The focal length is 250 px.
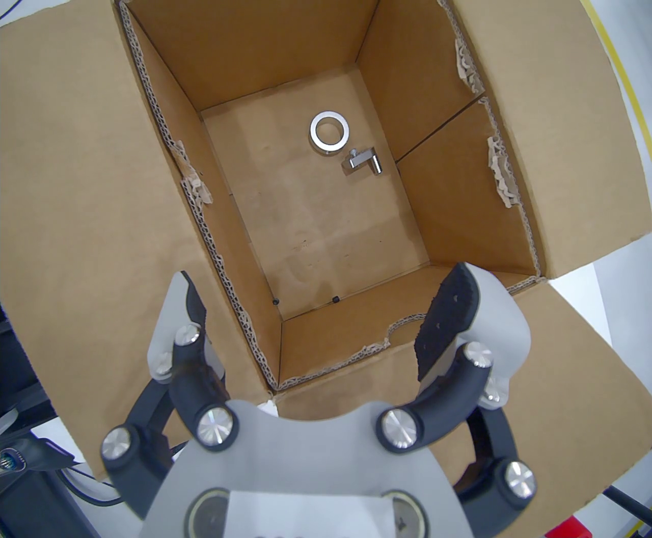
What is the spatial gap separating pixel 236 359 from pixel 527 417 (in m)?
0.201

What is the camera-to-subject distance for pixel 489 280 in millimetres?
85

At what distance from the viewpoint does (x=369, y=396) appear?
0.172m

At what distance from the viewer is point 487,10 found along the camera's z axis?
0.162m

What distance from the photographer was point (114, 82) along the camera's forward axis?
0.460 ft

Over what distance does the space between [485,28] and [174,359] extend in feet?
0.925

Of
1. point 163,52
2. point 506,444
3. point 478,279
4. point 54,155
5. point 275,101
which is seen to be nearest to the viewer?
point 506,444

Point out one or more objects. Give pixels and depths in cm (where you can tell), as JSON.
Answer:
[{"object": "metal ring", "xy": [328, 131]}, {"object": "small metal bracket", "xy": [363, 160], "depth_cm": 29.6}]

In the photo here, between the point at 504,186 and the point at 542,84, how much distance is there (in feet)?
0.266

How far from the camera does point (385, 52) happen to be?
0.778ft

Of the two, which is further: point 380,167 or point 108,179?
point 380,167

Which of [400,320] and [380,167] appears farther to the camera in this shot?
[380,167]

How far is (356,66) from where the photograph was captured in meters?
0.298

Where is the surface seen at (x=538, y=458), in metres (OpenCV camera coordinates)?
(0.144, 0.129, 0.138)

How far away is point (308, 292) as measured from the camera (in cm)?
31.6

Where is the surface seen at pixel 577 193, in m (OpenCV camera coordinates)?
(0.203, -0.051, 0.171)

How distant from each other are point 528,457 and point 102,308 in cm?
28.3

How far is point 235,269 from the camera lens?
189 millimetres
